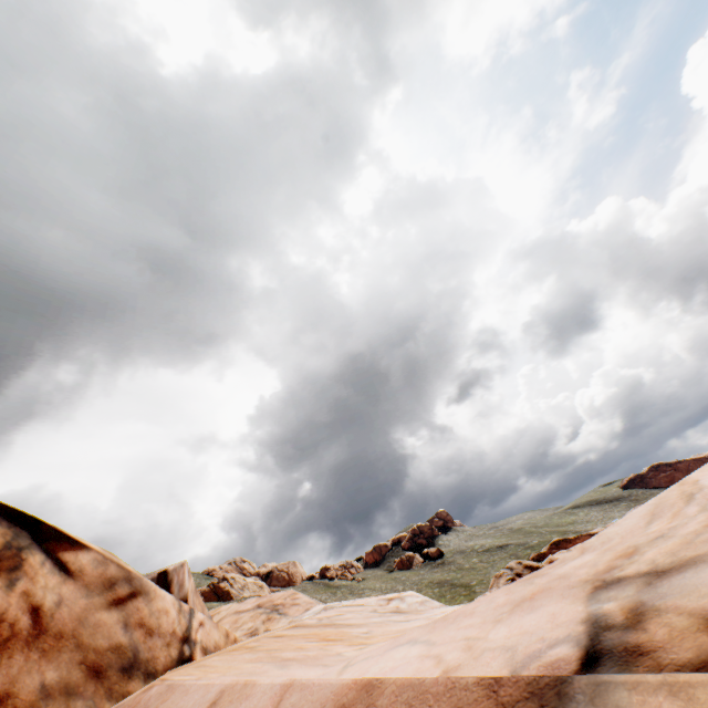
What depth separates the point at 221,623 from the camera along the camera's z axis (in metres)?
21.5

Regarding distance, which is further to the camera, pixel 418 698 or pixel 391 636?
pixel 391 636

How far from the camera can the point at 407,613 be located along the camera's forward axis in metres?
7.73

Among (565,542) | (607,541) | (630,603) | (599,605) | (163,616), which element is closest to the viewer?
(630,603)

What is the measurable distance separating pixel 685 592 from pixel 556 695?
1.32m

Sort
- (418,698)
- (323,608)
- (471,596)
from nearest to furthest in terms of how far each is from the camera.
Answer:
(418,698)
(323,608)
(471,596)

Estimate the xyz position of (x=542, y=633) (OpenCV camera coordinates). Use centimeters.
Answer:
(129, 191, 242)

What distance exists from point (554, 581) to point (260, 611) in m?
24.5

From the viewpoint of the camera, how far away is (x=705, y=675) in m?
1.30

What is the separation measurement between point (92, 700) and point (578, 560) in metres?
6.63

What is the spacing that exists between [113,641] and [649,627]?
7.26m

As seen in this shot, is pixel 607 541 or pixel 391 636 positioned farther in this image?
pixel 391 636

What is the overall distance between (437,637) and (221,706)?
185 centimetres

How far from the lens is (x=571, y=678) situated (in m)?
1.54

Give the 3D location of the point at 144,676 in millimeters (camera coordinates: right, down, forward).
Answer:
(-3370, 5185, 5691)

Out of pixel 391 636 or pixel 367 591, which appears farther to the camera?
pixel 367 591

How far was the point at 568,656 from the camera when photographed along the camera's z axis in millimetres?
2002

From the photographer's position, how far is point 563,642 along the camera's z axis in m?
2.18

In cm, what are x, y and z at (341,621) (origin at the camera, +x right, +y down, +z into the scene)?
(-26, 539, 714)

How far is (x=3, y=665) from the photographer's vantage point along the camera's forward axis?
4.42 m

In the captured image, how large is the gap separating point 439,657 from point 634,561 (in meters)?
1.81

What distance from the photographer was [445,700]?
1763 mm

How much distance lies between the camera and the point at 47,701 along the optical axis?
4.51 m
